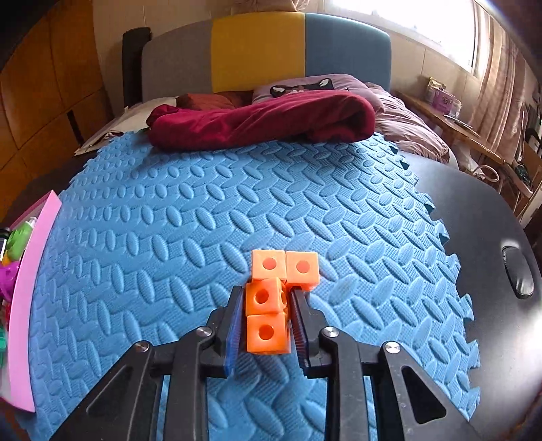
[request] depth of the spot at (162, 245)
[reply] roughly 15.5 cm
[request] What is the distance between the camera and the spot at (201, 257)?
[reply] roughly 14.8 cm
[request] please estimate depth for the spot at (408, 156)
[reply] roughly 29.5 cm
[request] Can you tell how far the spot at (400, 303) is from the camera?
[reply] roughly 12.2 cm
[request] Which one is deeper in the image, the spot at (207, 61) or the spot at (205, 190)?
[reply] the spot at (207, 61)
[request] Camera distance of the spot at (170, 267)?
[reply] roughly 14.2 cm
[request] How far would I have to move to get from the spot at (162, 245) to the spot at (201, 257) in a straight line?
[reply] roughly 3.8 cm
